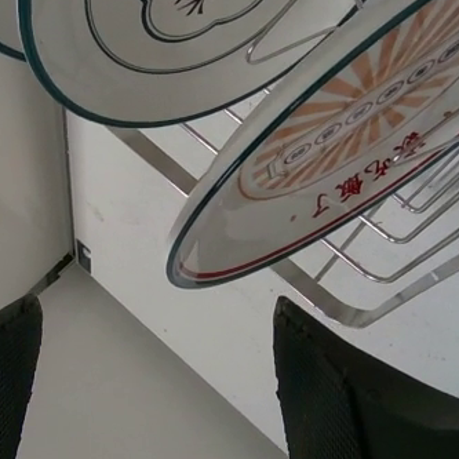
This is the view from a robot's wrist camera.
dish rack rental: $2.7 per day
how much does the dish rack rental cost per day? $2.7
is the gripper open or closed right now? open
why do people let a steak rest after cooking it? resting helps the meat hold on to its juices when you cut it.
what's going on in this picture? a gripper is reaching toward a metal wire rack holding white plates with dark rims and printed designs.
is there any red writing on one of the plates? yes, there is
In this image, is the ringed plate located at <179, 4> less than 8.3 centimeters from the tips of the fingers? no
